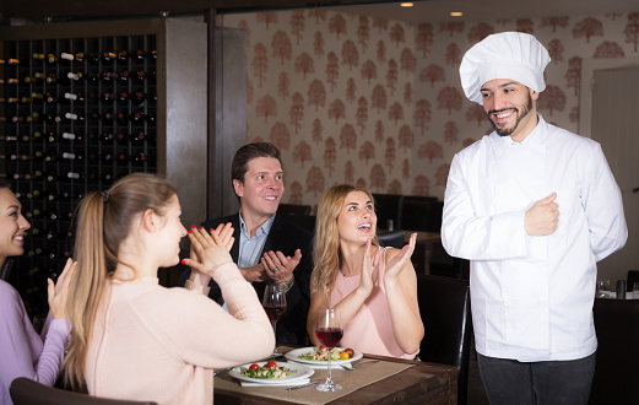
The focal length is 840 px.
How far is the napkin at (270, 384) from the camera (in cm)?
205.7
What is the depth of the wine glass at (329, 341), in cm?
209.0
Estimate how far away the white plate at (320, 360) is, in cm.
228.3
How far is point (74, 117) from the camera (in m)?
4.699
